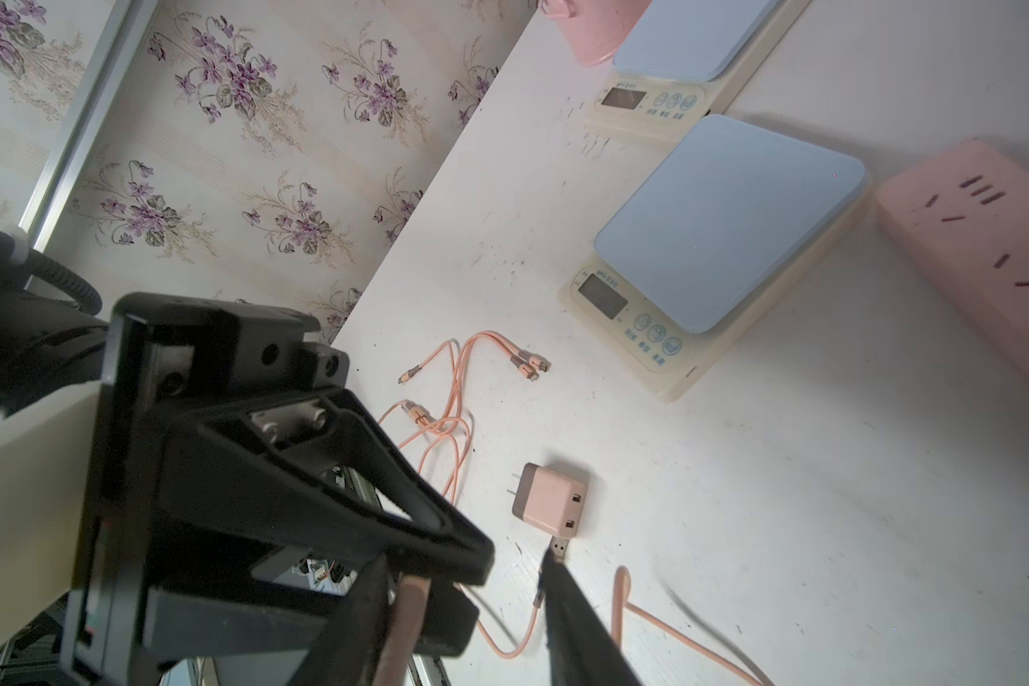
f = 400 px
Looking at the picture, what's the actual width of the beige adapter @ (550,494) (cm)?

The estimated width of the beige adapter @ (550,494) is 4.9 centimetres.

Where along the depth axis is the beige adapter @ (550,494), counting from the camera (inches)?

The beige adapter @ (550,494) appears at a camera distance of 11.8 inches.

